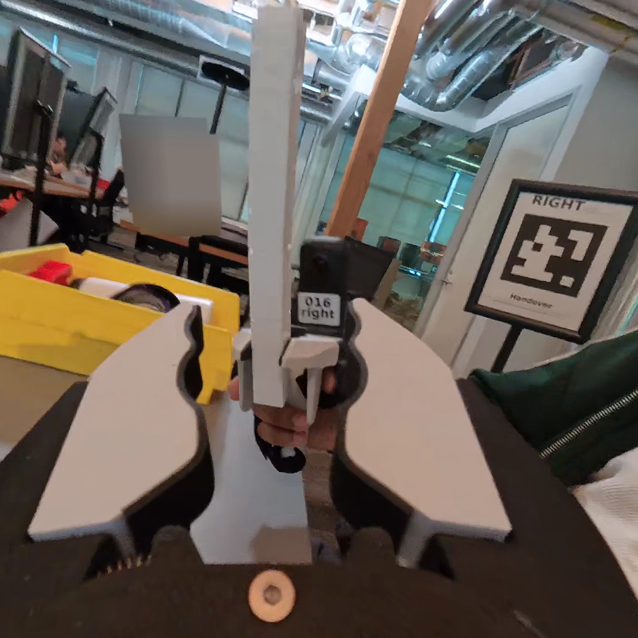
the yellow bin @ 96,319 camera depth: 1.3 feet.
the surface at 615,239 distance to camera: 2.8 feet.
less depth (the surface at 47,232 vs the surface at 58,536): The surface at 58,536.
